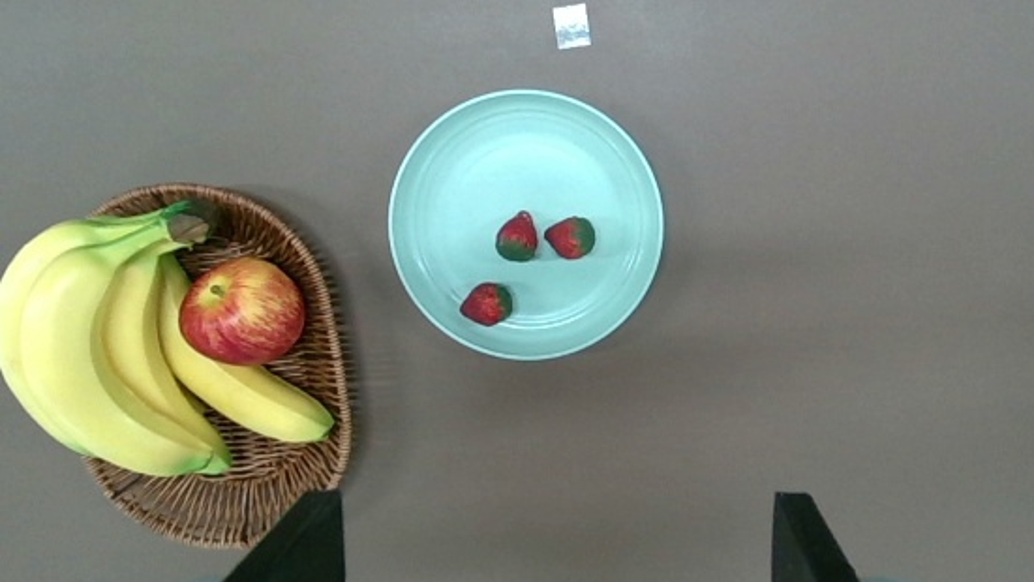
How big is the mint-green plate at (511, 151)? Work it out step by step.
Physical span ≈ 19.7 cm
Edge pixels: (389, 225), (663, 225)
Span in pixels = 663 − 389 = 274 px
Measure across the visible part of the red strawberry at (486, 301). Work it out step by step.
Physical span ≈ 3.3 cm
Edge pixels: (469, 293), (509, 314)
Span in pixels = √((509 − 469)² + (314 − 293)²) = 45 px
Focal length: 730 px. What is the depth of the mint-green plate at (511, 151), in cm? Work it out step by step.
Depth = focal length × physical span ÷ span in pixels = 730 × 19.7 ÷ 274 = 52.5 cm
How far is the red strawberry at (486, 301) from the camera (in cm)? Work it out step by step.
Depth = focal length × physical span ÷ span in pixels = 730 × 3.3 ÷ 45 = 53.5 cm
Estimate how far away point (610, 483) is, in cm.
58.3
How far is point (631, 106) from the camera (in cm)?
53.5
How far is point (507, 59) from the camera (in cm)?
52.9
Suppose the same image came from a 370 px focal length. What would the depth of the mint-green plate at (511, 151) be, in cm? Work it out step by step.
Depth = focal length × physical span ÷ span in pixels = 370 × 19.7 ÷ 274 = 26.6 cm
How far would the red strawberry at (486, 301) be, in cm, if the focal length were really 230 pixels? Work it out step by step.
Depth = focal length × physical span ÷ span in pixels = 230 × 3.3 ÷ 45 = 16.9 cm
